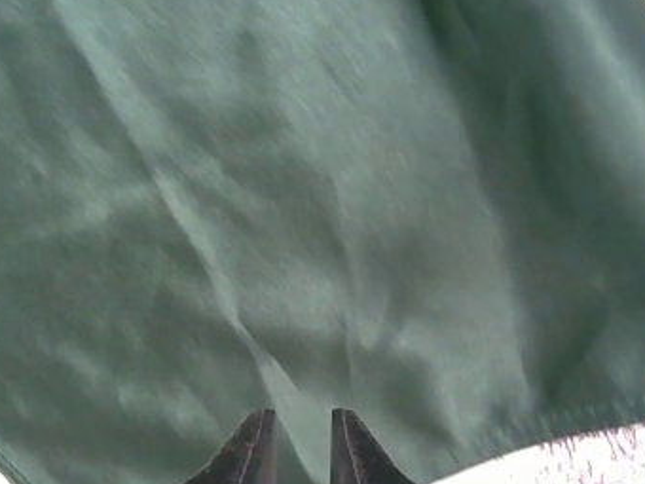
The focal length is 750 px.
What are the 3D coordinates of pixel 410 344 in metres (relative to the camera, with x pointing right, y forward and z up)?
(0.021, 0.181, -0.025)

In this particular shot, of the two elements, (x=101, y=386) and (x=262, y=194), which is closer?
(x=262, y=194)

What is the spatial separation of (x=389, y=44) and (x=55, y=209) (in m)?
0.096

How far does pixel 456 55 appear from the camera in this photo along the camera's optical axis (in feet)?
0.482

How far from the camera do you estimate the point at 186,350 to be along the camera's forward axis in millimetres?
203

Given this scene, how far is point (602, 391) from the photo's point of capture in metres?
0.171

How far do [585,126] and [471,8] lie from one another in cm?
3.1

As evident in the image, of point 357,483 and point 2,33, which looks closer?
point 357,483

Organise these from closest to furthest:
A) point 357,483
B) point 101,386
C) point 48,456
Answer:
point 357,483 < point 101,386 < point 48,456

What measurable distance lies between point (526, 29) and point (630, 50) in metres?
0.019

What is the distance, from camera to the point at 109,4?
0.162 meters

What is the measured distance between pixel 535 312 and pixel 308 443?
0.253ft

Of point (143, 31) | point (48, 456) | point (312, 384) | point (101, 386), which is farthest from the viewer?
point (48, 456)

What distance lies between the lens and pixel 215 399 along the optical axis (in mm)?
209

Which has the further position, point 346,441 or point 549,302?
point 549,302

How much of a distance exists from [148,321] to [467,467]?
0.095m

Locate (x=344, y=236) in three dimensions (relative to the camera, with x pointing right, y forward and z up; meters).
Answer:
(0.005, 0.172, 0.001)

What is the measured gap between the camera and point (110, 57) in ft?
0.551

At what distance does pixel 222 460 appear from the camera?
11.0 cm

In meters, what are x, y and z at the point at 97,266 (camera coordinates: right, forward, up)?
(-0.060, 0.197, -0.007)

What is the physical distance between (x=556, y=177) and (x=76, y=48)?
10.6cm

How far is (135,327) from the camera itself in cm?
20.4

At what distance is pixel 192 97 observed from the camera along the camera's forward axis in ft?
0.548
